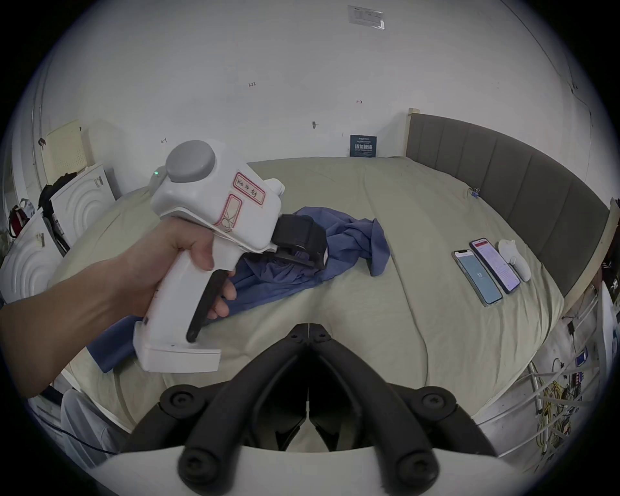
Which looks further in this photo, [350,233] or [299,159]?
[299,159]

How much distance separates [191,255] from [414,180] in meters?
0.76

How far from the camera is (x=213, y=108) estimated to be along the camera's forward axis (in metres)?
0.76

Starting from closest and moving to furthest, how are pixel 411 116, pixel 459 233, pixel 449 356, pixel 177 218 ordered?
pixel 177 218
pixel 449 356
pixel 459 233
pixel 411 116

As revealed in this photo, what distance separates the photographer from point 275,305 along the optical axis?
25.6 centimetres

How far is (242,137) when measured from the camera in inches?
35.78

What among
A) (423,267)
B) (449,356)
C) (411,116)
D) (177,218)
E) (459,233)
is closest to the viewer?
(177,218)

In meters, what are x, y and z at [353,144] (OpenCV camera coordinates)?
(0.266, -0.645, 1.002)

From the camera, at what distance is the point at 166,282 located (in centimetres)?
9.5

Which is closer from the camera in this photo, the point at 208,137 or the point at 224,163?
the point at 224,163

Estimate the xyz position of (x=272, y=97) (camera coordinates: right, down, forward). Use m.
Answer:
(-0.211, -0.843, 0.782)

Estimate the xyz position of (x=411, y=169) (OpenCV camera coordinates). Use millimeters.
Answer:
(473, -369, 725)

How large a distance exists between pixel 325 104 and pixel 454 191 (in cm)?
81.9

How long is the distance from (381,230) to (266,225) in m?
0.21

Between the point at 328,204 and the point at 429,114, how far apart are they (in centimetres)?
116.7

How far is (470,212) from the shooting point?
16.90 inches

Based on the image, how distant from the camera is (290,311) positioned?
0.816ft

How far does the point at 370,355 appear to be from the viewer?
19.6 centimetres

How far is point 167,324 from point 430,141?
1101 millimetres

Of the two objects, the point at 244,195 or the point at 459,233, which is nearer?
the point at 244,195

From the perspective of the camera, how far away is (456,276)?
0.28 metres

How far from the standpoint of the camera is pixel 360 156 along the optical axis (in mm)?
1055
